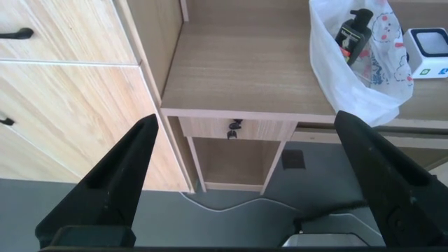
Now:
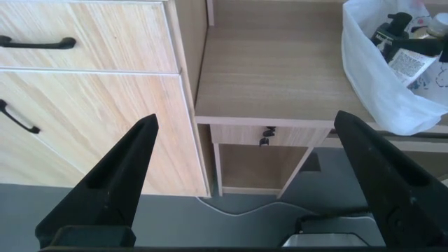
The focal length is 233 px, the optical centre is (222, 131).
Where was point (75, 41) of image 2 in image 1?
[32, 31]
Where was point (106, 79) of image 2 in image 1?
[69, 70]
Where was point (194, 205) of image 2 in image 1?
[179, 201]
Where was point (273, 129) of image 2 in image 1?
[239, 121]
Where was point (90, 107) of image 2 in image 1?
[59, 99]
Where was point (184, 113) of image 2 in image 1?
[150, 105]
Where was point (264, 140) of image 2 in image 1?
[231, 133]
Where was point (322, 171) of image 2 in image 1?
[306, 168]
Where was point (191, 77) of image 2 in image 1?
[156, 69]
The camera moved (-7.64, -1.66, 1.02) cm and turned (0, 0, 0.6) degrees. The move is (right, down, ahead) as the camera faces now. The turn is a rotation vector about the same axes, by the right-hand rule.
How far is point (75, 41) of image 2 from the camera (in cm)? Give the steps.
In image 1: (32, 31)
Lens distortion: small
With the camera's turn undone = (32, 31) rotated by (0, 0, -0.6) degrees = (31, 33)
Parallax in x = 31 - 75 = -44 px
Pixels from centre = 31 - 222 = -191 px
Depth = (focal length * move right - pixels from centre * move ahead) / parallax = (233 * (-7.64) - (-191) * 1.02) / (-44) = (-1780.12 - (-194.82)) / (-44) = -1585.3 / (-44) = 36.0 cm
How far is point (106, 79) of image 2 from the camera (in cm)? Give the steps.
In image 1: (69, 70)
Lens distortion: small
With the camera's turn undone = (69, 70) rotated by (0, 0, -0.6) degrees = (68, 72)
Parallax in x = 68 - 106 = -38 px
Pixels from centre = 68 - 222 = -154 px
Depth = (focal length * move right - pixels from centre * move ahead) / parallax = (233 * (-7.64) - (-154) * 1.02) / (-38) = (-1780.12 - (-157.08)) / (-38) = -1623.04 / (-38) = 42.7 cm
